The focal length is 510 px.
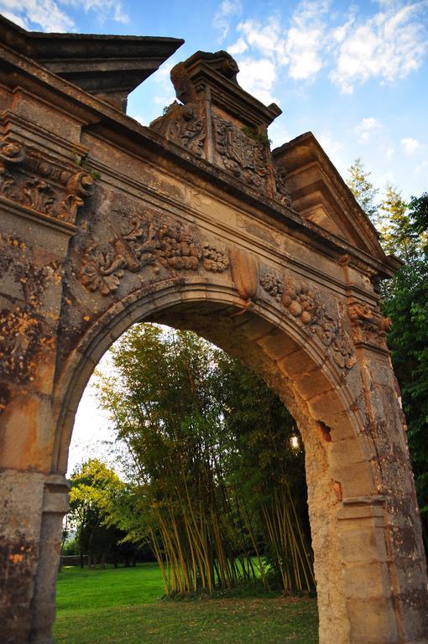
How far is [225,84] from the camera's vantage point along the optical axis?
5.03 m

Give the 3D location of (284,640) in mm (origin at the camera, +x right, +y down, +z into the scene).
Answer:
(749, 3403, 5453)

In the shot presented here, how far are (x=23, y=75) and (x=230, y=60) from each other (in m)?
2.70

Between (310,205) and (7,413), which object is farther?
(310,205)

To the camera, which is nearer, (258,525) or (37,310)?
(37,310)

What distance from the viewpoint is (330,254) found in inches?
213

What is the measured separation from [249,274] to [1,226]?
2082mm

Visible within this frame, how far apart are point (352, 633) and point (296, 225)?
3.55m

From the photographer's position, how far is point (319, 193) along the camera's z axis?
5695 millimetres

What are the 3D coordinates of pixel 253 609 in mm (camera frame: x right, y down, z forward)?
(609, 4392, 7797)

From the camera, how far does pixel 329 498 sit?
4609mm

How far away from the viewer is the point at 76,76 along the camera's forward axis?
3.74 m

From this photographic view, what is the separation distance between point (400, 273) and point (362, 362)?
4.55 meters

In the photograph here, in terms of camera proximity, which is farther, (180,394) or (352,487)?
(180,394)

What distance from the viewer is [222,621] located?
704cm

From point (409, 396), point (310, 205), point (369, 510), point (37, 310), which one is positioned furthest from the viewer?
point (409, 396)

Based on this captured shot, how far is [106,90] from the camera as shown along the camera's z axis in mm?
3959

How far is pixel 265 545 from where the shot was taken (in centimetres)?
975

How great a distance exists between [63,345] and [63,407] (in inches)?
14.0

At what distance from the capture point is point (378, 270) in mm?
5992

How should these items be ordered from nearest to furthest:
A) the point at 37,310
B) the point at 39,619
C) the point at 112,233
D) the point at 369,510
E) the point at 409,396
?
the point at 39,619
the point at 37,310
the point at 112,233
the point at 369,510
the point at 409,396

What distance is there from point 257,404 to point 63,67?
228 inches

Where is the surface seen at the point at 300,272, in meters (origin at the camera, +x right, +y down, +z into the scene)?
(0.83, -0.48, 4.95)
